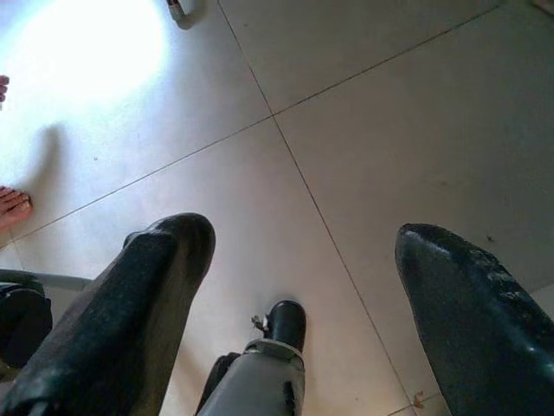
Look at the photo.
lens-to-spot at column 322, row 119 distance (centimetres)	64.5
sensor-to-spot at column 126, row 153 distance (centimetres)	69.1
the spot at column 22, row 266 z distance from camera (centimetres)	69.7
